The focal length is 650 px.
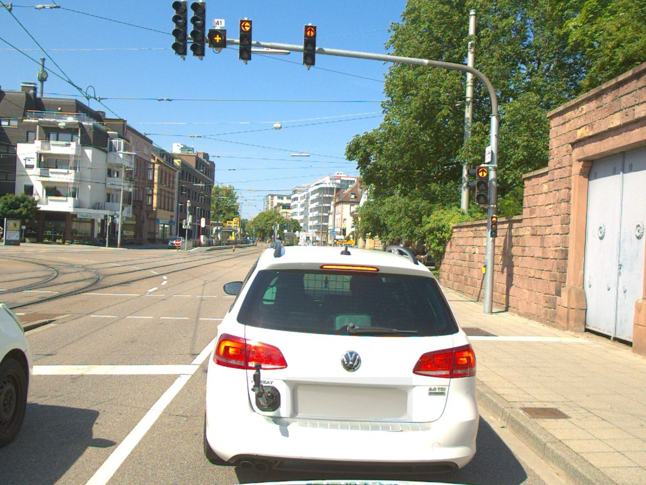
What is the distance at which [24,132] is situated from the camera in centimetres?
6962

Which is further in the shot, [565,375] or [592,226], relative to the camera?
[592,226]

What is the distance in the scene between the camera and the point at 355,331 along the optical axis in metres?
3.66

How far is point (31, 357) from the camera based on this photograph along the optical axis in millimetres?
4928

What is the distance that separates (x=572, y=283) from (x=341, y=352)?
30.1ft

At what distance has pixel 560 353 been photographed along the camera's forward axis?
881 centimetres

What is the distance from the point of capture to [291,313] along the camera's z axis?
3.74 m

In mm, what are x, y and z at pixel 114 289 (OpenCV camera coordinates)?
(-5867, 1257, 18376)

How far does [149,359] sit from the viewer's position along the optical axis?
804cm

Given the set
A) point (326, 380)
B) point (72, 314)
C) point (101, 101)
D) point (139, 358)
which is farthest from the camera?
point (101, 101)

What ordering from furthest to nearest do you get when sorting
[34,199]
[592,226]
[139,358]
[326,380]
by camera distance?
1. [34,199]
2. [592,226]
3. [139,358]
4. [326,380]

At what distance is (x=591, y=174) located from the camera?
38.3 feet

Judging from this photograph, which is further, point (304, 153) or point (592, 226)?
point (304, 153)

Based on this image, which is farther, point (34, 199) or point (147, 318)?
point (34, 199)

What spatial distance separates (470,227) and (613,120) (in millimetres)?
9015

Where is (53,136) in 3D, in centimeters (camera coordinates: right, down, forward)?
(-2900, -1081, 6997)

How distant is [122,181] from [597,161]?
69957mm

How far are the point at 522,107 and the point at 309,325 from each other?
59.4ft

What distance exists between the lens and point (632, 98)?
9642 millimetres

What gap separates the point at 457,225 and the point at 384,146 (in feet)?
20.0

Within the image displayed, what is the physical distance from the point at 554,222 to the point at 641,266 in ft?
9.24

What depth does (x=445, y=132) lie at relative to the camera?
24.3 m

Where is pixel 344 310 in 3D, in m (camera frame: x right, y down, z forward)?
(0.13, 0.39, 3.89)
